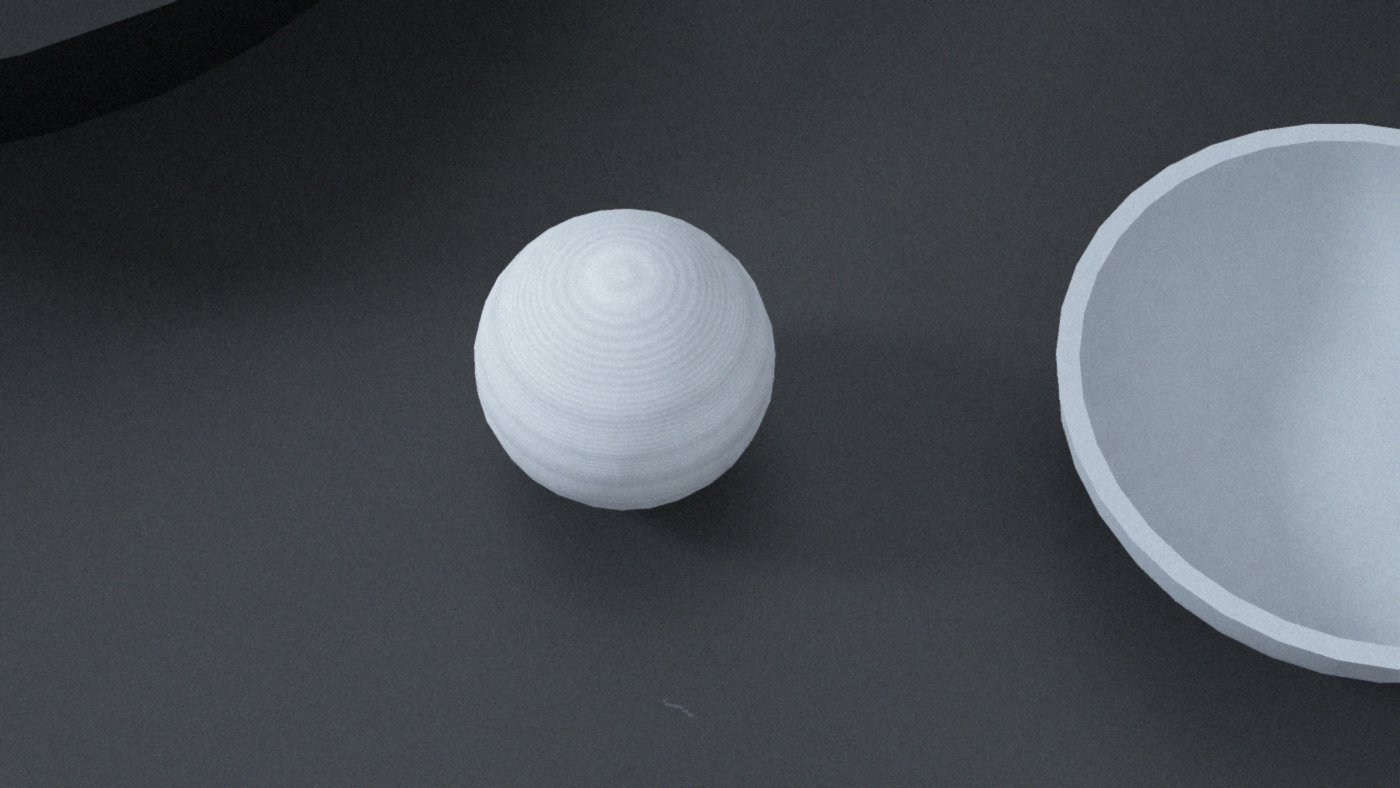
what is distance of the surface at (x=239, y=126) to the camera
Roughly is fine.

37 cm.

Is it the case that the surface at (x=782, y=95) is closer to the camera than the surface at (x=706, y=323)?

No.

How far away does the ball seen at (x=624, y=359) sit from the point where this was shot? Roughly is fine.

30 cm.

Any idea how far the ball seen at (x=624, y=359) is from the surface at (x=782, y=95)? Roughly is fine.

8 cm.

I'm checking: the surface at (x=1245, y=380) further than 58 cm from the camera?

No.

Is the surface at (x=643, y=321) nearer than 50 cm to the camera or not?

Yes.

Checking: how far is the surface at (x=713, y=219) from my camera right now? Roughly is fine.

36 cm.

